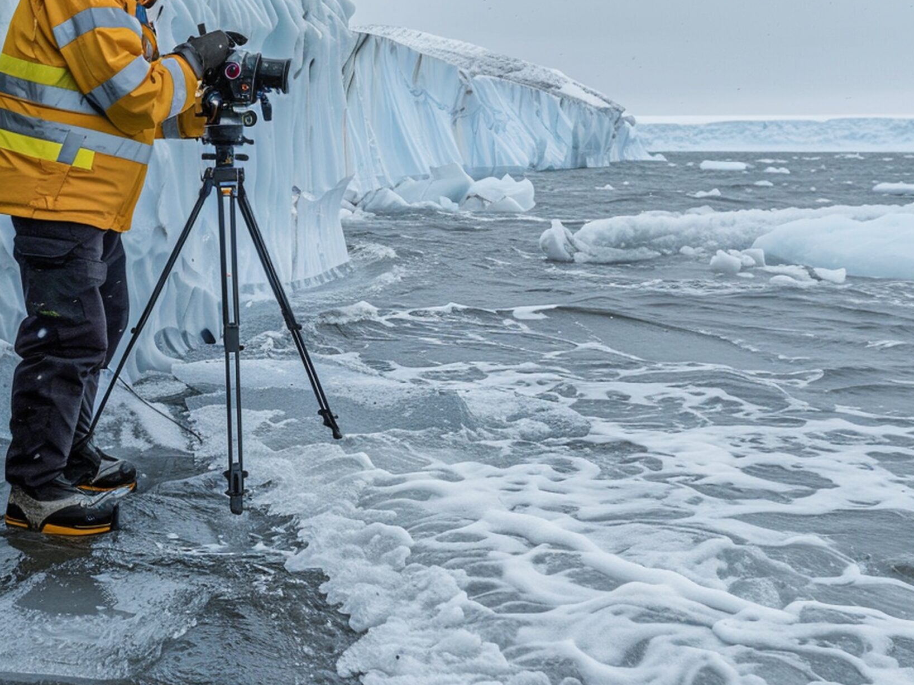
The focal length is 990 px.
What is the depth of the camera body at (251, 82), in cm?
322.5
